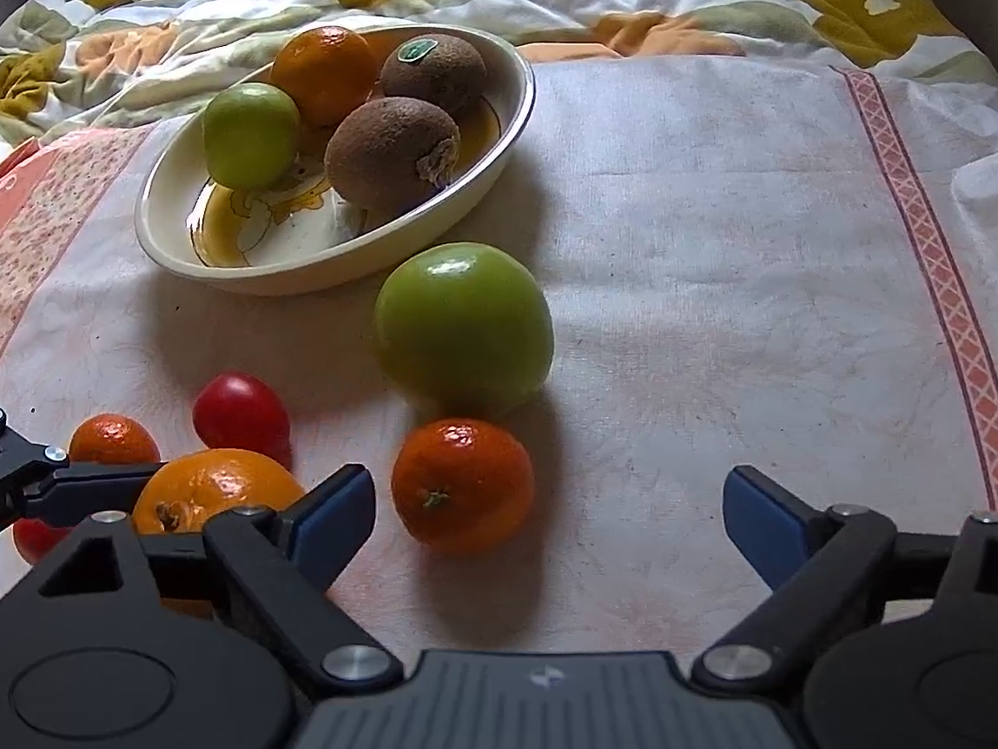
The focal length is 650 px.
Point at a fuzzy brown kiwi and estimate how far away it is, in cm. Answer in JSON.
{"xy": [393, 149], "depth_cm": 24.1}
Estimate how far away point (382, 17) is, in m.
0.812
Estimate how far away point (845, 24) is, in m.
0.686
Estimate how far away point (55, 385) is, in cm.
24.6
